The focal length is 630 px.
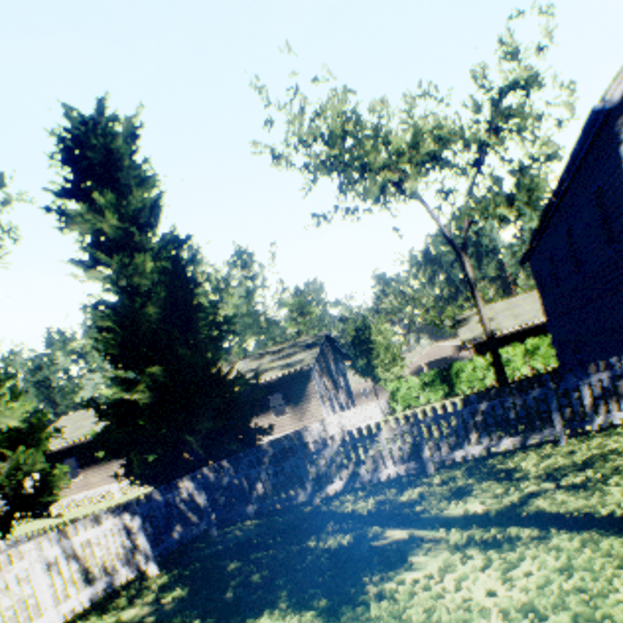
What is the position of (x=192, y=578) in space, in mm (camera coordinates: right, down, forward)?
(-1885, 4242, 9456)

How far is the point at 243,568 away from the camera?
899 cm

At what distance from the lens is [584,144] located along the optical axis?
1446cm

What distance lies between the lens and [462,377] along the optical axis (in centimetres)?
3735

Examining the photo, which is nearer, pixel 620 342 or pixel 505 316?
pixel 620 342

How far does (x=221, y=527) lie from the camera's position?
14136 mm

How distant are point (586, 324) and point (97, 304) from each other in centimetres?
1542

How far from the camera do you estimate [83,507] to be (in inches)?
1639

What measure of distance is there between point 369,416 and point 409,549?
90.5ft

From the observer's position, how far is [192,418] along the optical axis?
17.5 meters

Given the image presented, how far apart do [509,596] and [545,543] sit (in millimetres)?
1377

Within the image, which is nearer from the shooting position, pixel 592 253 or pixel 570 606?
pixel 570 606

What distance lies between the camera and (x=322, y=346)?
43.1 meters

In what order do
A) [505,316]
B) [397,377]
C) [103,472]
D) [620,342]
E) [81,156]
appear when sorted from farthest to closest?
[397,377] > [505,316] > [103,472] > [81,156] > [620,342]

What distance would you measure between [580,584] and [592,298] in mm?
15737

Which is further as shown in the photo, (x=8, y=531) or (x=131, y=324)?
(x=8, y=531)

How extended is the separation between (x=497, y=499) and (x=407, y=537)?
1445 mm

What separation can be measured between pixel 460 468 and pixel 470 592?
6767mm

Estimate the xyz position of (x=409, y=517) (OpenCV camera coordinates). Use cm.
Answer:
(153, 323, 933)

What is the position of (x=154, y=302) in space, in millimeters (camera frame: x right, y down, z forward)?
(-4201, -68, 17730)

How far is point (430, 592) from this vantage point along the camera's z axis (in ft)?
18.4

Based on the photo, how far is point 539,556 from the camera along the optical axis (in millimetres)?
5752

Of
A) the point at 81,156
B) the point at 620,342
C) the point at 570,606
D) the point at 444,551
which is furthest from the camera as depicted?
the point at 81,156
